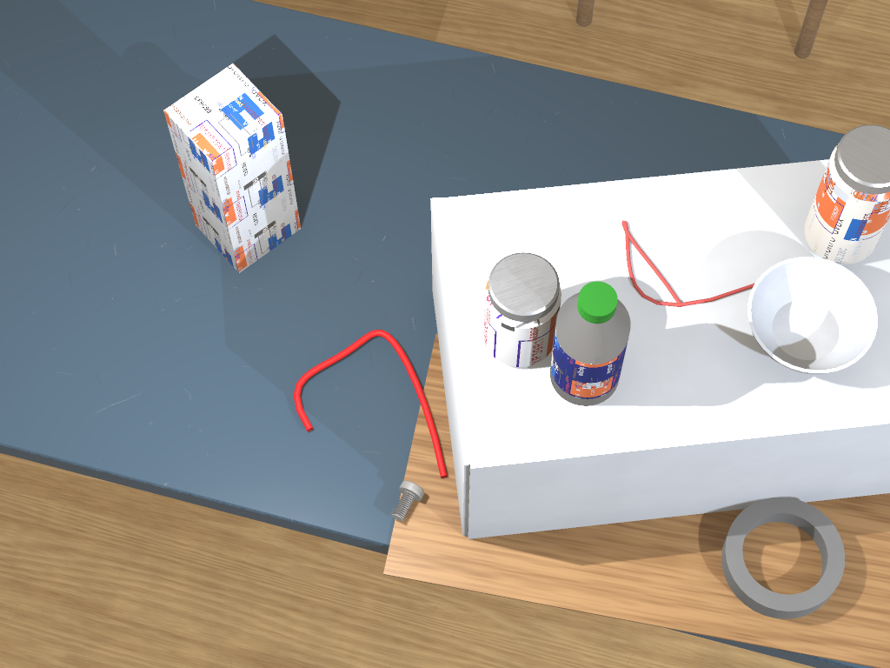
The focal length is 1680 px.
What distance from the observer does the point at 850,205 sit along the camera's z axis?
1362mm

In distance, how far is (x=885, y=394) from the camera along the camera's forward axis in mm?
1400

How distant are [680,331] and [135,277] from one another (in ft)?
1.83

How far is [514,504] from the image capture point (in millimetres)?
1463

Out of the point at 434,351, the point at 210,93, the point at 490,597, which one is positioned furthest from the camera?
the point at 490,597

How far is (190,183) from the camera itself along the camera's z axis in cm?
158.2

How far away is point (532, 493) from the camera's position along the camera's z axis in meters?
1.44

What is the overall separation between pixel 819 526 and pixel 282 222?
0.58 metres

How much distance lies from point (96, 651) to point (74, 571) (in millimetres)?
128

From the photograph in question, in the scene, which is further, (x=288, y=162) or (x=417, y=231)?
(x=417, y=231)

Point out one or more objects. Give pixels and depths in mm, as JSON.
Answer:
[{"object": "jar", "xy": [521, 310], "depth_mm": 1323}]

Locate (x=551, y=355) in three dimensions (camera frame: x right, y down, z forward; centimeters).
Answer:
(9.0, 1.8, 141.7)

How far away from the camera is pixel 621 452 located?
1.38m

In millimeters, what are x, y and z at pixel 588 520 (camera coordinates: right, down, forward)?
(131, 169, 1527)

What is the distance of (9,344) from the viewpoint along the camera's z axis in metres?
1.62

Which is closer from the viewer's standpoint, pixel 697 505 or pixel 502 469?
pixel 502 469

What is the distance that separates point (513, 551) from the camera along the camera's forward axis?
60.25 inches

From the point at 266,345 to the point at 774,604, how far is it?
53.5 centimetres
